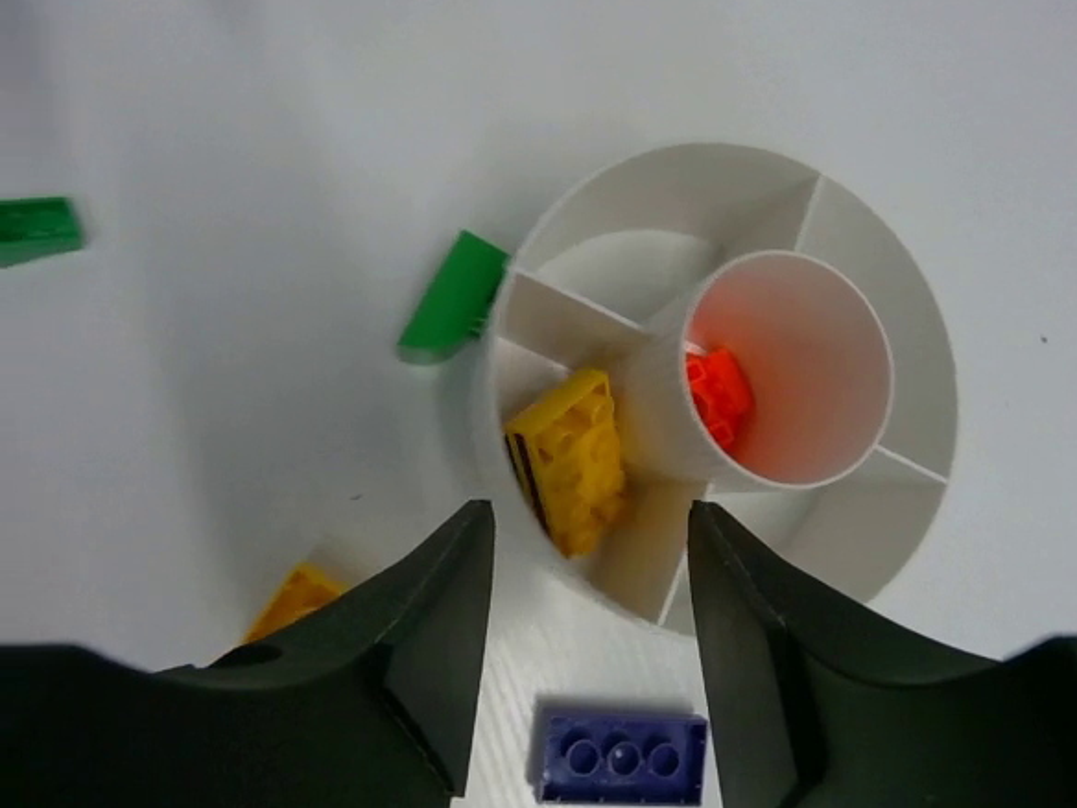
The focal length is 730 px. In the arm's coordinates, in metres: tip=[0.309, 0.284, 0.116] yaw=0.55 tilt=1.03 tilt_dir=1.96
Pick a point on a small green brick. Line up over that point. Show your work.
Small green brick: pixel (39, 227)
Going straight down, the gripper lands at: (545, 519)
Gap right in the image ~ -0.157 m
Gap up in the image ~ 0.096 m
Image right, in the arm's axes = (cos(yaw), sin(yaw)) = (cos(0.55), sin(0.55)) = (0.853, 0.523)
Image up, in the arm's axes = (-sin(yaw), cos(yaw)) = (-0.523, 0.853)
Move = gap right * image right + gap up * image up = -0.157 * (0.853, 0.523) + 0.096 * (-0.523, 0.853) = (-0.184, 0.000) m
Target = tip + move = (0.309, 0.284) + (-0.184, 0.000) = (0.125, 0.284) m
Length of the move = sqrt((-0.184)**2 + 0.000**2) = 0.184 m
Already lined up (within 0.02 m)? 0.184 >= 0.02, so no
